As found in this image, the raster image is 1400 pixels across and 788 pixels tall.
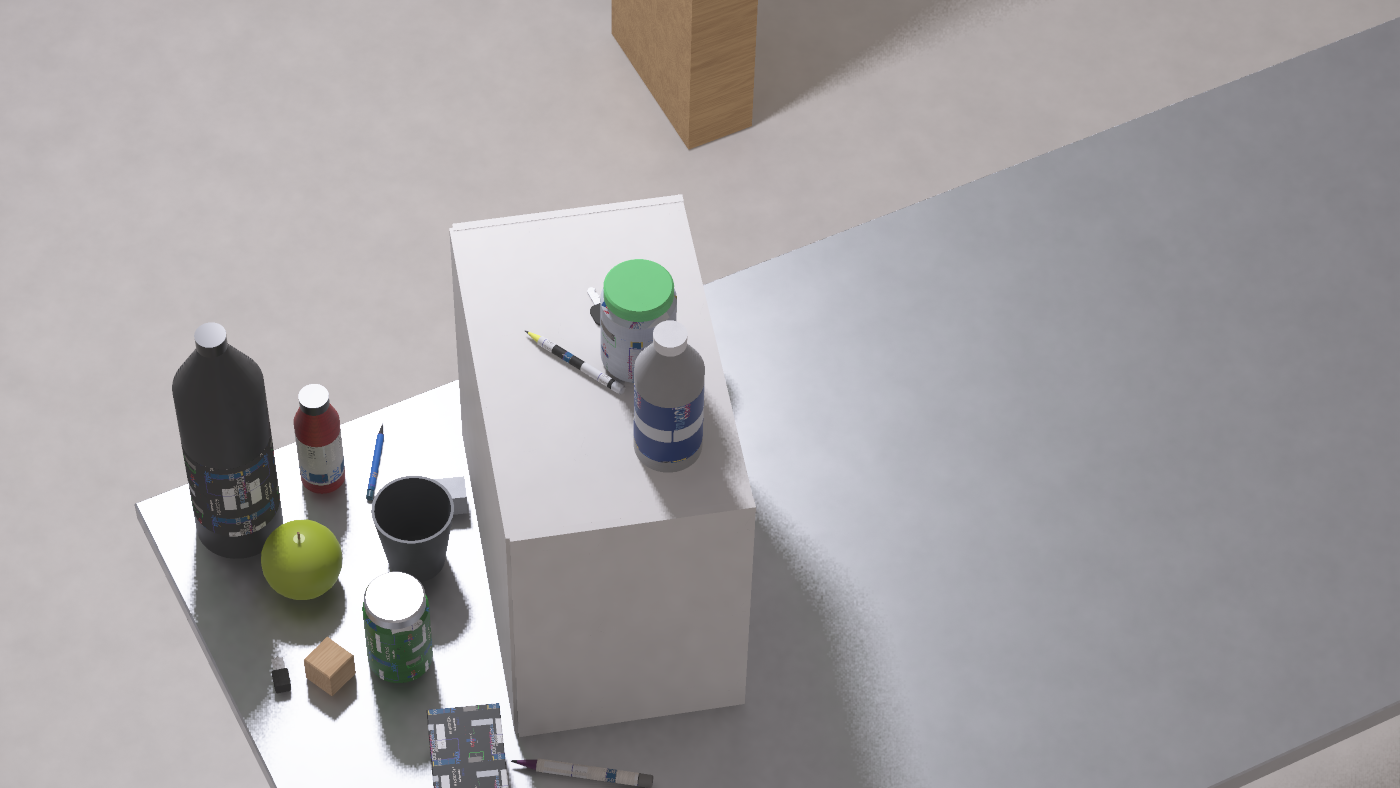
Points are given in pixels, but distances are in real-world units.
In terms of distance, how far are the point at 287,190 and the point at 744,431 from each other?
59.70 inches

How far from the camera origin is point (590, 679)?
3.227 meters

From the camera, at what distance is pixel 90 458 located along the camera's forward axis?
14.960ft

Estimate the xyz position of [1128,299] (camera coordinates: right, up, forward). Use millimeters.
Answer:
(459, 101, 3627)

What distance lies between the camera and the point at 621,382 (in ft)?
10.257

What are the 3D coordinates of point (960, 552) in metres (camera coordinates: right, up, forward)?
(0.264, -0.161, 3.427)

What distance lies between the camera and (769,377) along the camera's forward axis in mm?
3555

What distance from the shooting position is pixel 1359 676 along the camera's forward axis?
334.8 cm

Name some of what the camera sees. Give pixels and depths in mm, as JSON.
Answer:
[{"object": "jar", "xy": [397, 627], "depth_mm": 3239}, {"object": "bottle", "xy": [319, 441], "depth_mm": 3383}]

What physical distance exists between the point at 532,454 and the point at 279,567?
380 millimetres

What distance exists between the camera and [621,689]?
3.251 meters

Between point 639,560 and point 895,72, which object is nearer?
point 639,560

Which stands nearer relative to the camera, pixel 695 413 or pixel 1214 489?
pixel 695 413

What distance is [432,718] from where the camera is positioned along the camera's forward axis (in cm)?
321.3

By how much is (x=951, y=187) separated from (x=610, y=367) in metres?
1.834

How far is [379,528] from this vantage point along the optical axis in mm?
3325

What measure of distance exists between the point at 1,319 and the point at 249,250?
357mm

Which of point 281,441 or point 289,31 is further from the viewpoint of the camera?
point 289,31
